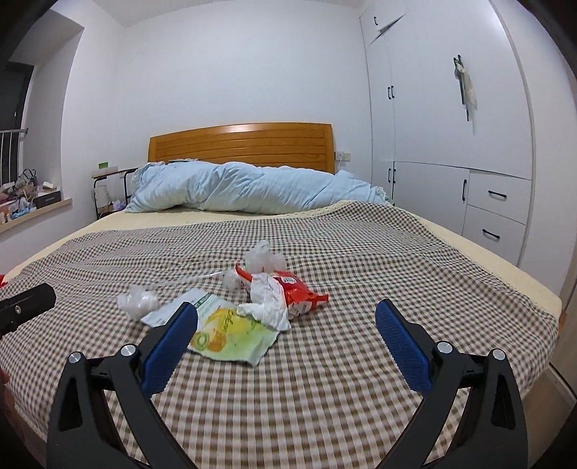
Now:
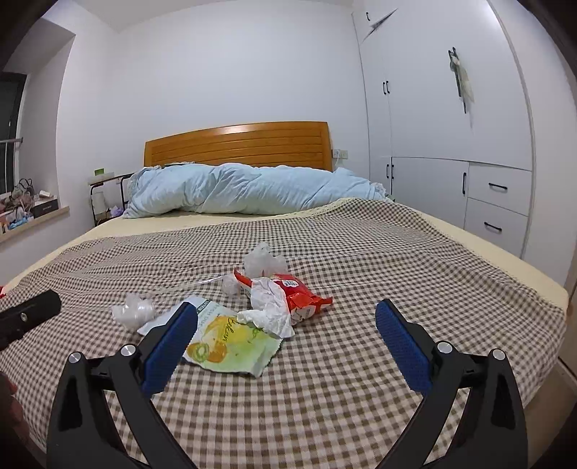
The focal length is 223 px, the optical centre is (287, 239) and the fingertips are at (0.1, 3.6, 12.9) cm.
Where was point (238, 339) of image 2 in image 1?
[237, 330]
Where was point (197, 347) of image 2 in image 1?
[198, 336]
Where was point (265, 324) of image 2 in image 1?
[263, 317]
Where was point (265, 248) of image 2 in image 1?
[265, 246]
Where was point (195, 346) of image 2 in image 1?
[196, 335]
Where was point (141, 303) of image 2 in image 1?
[145, 293]
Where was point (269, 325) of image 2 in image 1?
[267, 318]
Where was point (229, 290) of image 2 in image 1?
[230, 285]
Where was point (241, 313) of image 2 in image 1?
[241, 306]
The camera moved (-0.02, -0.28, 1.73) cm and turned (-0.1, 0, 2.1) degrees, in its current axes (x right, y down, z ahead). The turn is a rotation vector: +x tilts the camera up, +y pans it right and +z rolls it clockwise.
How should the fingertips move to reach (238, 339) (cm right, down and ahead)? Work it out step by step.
Same point in image 1: (237, 330)
Lens distortion: small
With the camera's turn undone = (237, 330) rotated by (0.1, 0, -2.1) degrees = (240, 331)
Shift in y = 331 - 339 = -8 px, too small to triangulate
Depth by eye ≈ 24.7 cm
Right of the camera ≈ -5.9 cm
Down from the camera ≈ 12.2 cm
Offset = (right, down, depth) - fingertips = (-5.9, 12.2, 24.7) - (0.1, 3.6, 12.9) = (-6.0, 8.6, 11.8) cm
Between the fingers? no
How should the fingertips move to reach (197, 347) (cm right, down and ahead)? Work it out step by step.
Same point in image 1: (198, 336)
Lens distortion: too large to triangulate
Depth by eye ≈ 22.8 cm
Right of the camera ≈ -10.8 cm
Down from the camera ≈ 12.9 cm
Offset = (right, down, depth) - fingertips = (-10.8, 12.9, 22.8) - (0.1, 3.6, 12.9) = (-10.9, 9.3, 9.9) cm
Between the fingers? no
